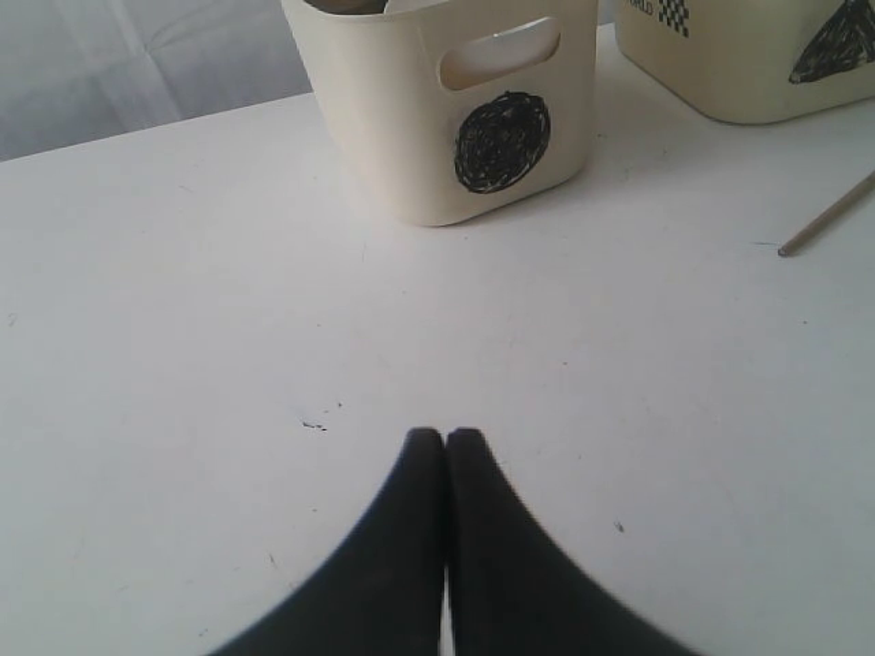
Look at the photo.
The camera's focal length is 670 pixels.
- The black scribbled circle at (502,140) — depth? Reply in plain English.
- Depth: 0.420 metres.
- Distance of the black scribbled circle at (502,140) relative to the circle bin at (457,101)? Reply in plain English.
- Straight line: 0.043 metres.
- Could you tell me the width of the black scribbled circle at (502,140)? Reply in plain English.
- Around 0.068 metres across.
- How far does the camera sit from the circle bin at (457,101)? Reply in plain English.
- Looks like 0.391 metres.
